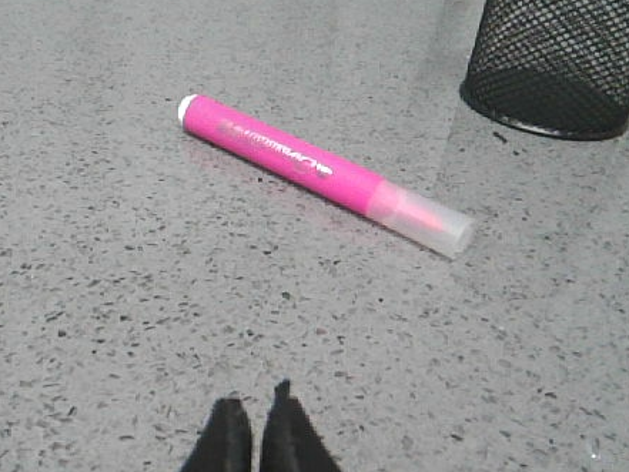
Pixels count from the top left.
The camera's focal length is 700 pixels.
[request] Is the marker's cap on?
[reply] Yes, the marker's cap is on.
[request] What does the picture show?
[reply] A bright pink marker with a translucent cap lies on a speckled gray surface near a black mesh container, with dark gripper tips at the bottom edge.
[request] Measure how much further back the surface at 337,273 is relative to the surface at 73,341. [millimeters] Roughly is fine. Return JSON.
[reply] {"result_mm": 43}
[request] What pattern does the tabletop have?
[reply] Speckled
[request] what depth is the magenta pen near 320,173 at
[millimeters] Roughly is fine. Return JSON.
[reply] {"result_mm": 262}
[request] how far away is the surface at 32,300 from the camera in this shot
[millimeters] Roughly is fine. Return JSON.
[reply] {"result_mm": 197}
